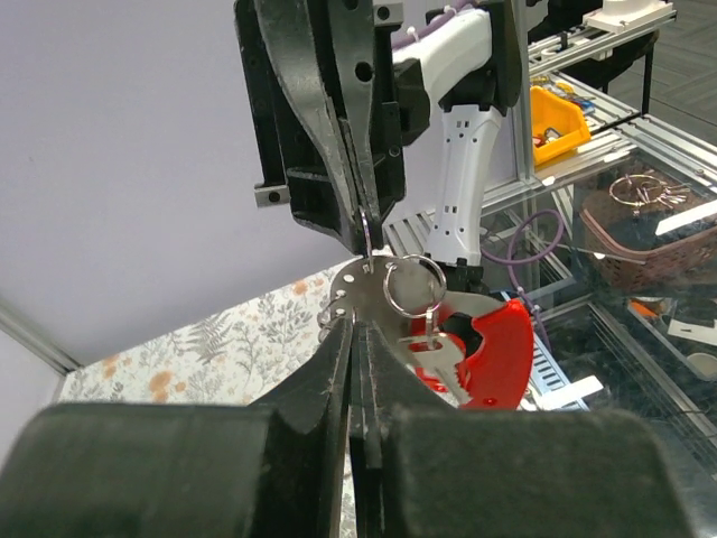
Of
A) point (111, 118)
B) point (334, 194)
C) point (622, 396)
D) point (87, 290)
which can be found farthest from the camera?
point (87, 290)

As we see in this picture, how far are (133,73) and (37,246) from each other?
0.360 meters

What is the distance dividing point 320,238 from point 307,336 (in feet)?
0.724

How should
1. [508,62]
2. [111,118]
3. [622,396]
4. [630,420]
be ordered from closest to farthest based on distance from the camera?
[630,420], [508,62], [622,396], [111,118]

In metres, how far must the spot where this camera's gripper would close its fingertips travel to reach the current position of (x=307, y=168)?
0.086

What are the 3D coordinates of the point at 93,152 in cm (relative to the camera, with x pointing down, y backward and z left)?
(-19.1, -67.6, 42.0)

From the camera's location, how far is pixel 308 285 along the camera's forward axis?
2.746 feet

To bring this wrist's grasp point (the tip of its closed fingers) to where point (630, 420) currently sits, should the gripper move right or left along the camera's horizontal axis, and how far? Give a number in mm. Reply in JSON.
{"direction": "right", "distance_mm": 25}

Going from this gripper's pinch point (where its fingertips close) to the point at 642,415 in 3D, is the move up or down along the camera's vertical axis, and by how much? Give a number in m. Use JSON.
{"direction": "down", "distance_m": 0.141}

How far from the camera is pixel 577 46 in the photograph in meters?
1.191

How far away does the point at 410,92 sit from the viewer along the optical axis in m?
0.323

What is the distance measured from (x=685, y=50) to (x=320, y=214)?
10.431ft

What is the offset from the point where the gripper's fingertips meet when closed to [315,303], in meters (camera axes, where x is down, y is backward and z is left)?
(0.032, -0.645, 0.080)

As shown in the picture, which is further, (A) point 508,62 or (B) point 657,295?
(B) point 657,295

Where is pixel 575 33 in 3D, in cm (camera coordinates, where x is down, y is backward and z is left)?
(-70.5, -125.5, -62.4)

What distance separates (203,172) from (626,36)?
1.140 metres

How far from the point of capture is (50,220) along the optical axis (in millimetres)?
727

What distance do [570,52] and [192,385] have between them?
4.101ft

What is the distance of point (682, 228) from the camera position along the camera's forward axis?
661mm

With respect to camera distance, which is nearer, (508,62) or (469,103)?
(508,62)

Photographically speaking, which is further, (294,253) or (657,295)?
(294,253)

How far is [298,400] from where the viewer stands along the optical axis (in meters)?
0.079

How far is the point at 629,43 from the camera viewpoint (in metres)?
1.230

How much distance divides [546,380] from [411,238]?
0.378 m

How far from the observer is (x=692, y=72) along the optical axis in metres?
2.286

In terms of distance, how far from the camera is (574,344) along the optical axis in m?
0.580

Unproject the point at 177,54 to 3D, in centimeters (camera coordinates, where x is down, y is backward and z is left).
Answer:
(-31.7, -62.0, 26.4)
